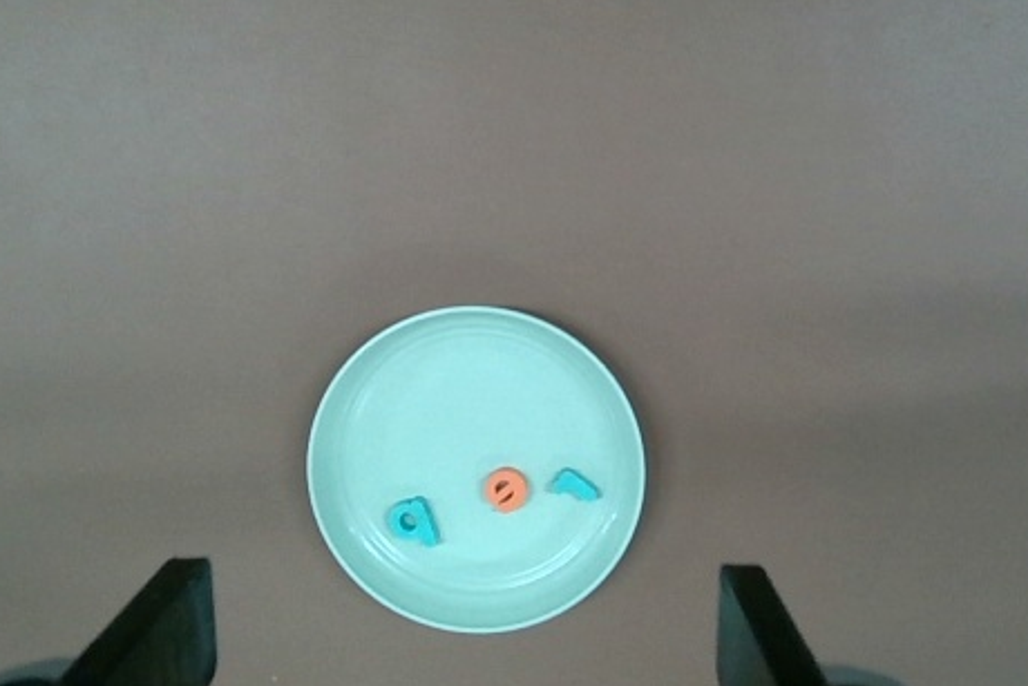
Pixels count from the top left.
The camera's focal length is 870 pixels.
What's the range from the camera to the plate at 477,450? approx. 52 cm
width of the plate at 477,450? approx. 20 cm
